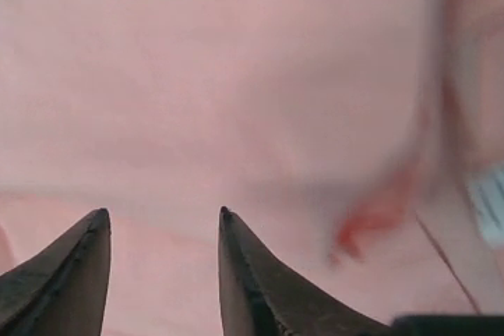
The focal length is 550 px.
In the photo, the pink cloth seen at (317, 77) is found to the right of the gripper.
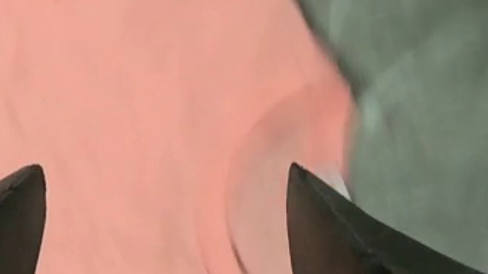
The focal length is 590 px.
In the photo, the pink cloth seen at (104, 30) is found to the left of the gripper.
